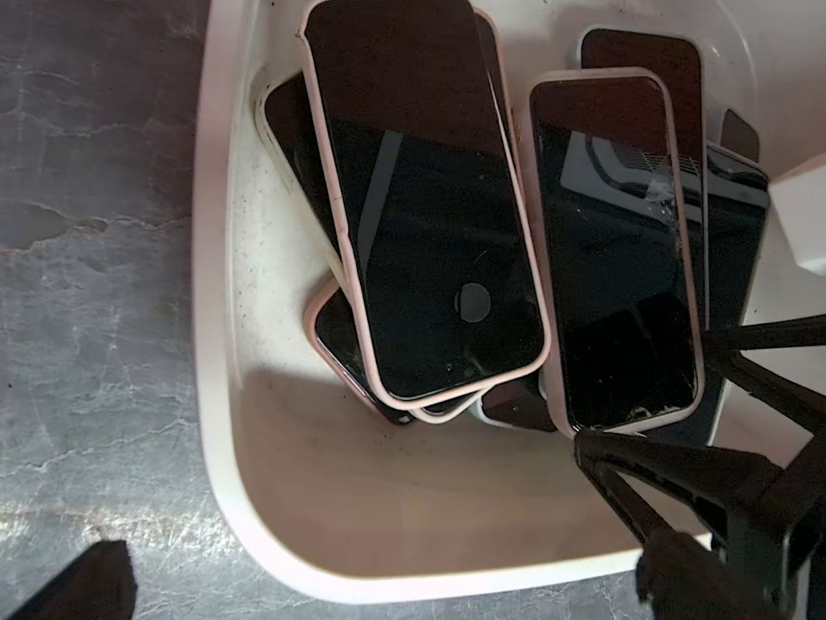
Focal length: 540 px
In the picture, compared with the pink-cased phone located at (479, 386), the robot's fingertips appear lower.
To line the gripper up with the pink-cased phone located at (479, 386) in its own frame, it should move 0.034 m right and 0.046 m down.
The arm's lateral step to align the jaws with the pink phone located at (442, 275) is 0.020 m right.
